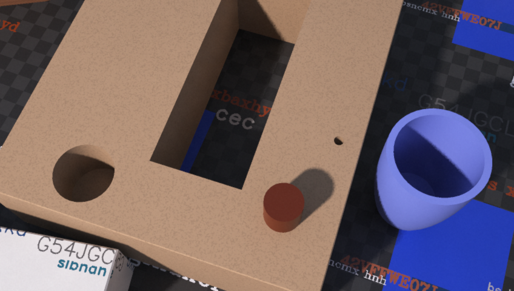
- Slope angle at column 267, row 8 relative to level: 90°
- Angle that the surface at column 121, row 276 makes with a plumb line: 0°
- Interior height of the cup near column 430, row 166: 61mm
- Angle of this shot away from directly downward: 24°
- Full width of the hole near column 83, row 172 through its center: 30mm
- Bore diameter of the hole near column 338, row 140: 5mm
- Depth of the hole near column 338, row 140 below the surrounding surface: 8mm
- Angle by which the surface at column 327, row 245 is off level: 0°
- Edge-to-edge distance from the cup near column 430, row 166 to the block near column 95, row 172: 10mm
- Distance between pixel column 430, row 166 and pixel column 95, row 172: 183mm
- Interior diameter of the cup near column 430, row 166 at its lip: 42mm
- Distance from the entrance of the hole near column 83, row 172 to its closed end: 31mm
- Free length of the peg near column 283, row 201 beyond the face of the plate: 17mm
